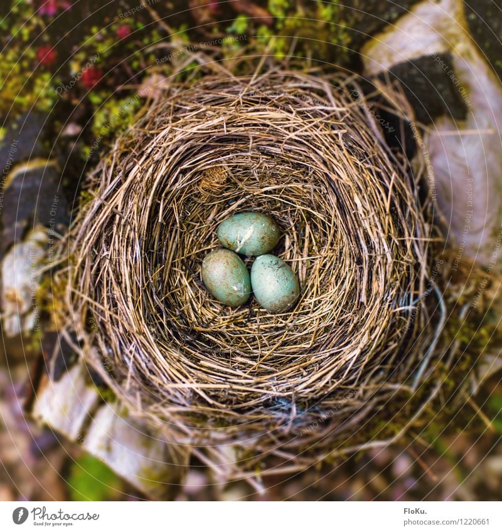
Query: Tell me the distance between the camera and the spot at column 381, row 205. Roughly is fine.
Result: 229 millimeters.
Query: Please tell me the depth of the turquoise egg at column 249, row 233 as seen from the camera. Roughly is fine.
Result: 251 millimeters.
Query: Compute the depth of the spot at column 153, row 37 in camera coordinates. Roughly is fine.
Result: 220 millimeters.
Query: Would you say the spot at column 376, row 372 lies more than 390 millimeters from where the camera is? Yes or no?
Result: No.
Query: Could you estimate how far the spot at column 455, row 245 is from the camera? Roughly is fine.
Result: 226 millimeters.
